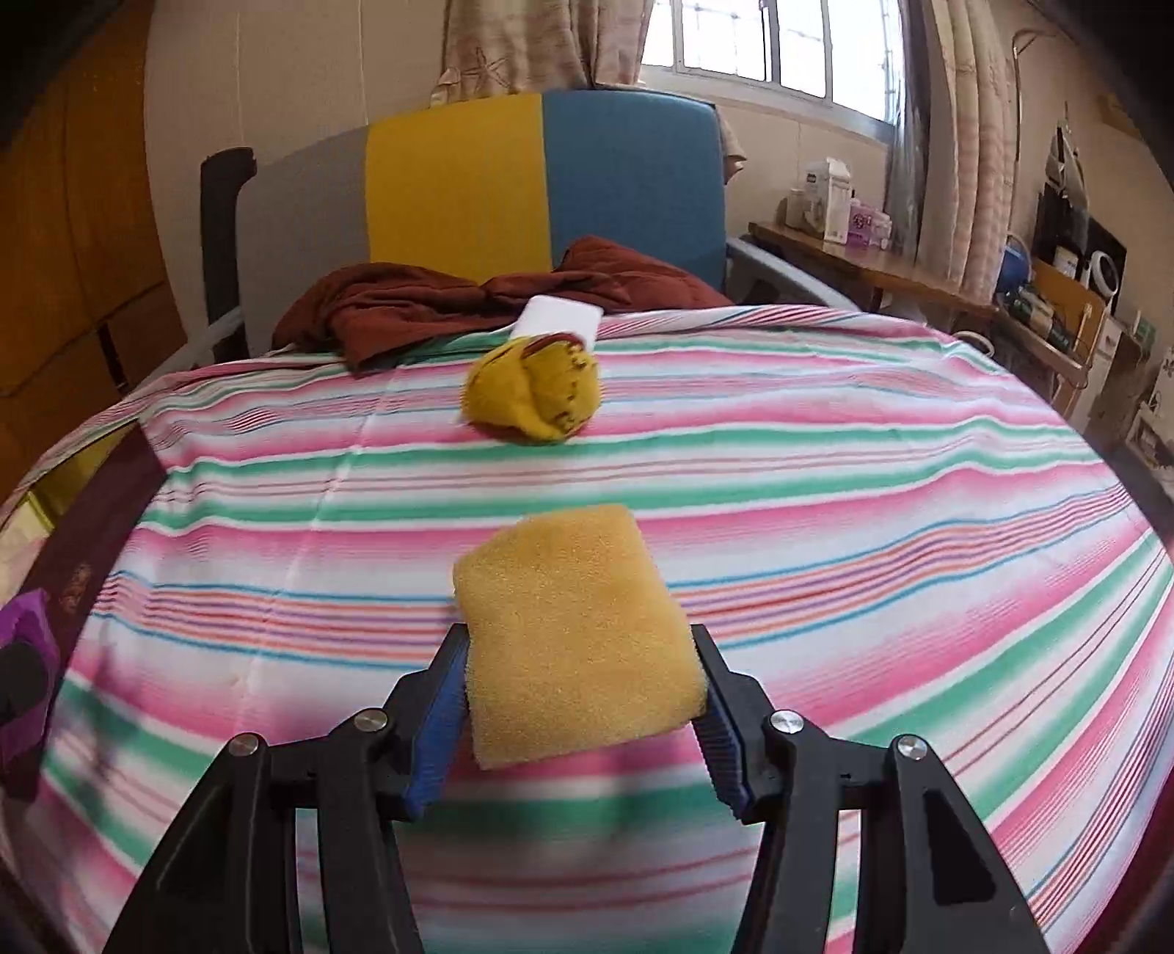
For the striped cloth at (844, 470) to get to the white block at (562, 320), it must be dragged across the image to the left.
Along the image's vertical axis, the striped cloth at (844, 470) is displaced from the yellow sponge at (577, 639) in this direction: up.
Going from the yellow sock ball at (533, 397) to the brown garment at (441, 298) in camera left/right, up/down and forward/back terms: 0.10 m left, 0.13 m up and 0.12 m forward.
the yellow sponge at (577, 639) is the destination; in depth from the camera, the brown garment at (441, 298) goes closer
The horizontal direction the striped cloth at (844, 470) must move in the image to reach the yellow sponge at (577, 639) is left.
